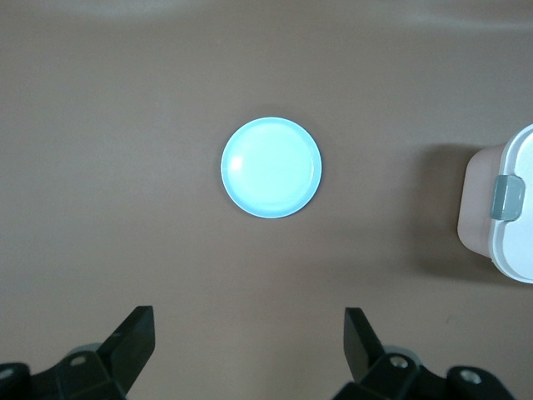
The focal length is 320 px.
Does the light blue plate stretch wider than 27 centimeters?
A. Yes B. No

B

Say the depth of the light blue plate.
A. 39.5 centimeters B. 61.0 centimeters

B

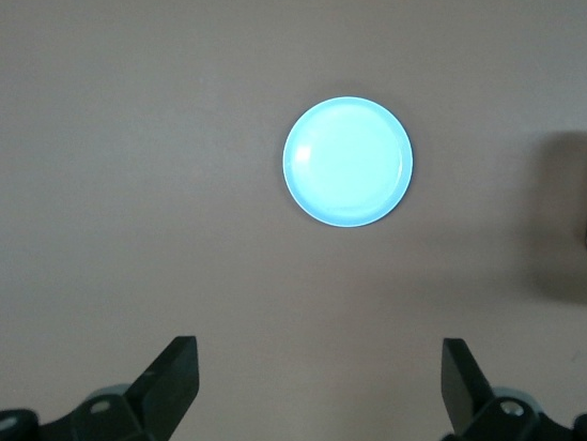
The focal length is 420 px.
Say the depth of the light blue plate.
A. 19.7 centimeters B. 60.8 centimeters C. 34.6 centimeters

B

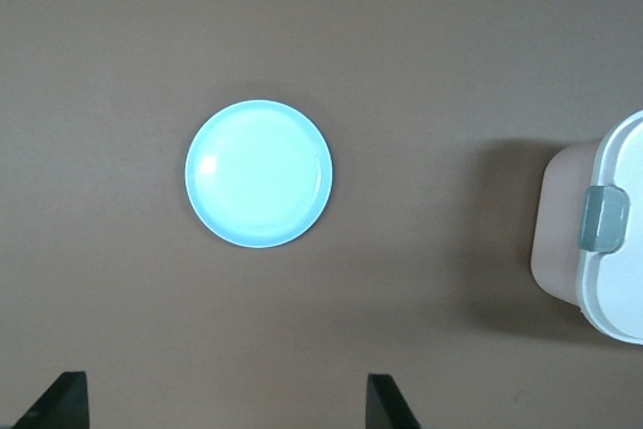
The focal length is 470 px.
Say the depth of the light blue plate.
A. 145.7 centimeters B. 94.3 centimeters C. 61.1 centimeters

C

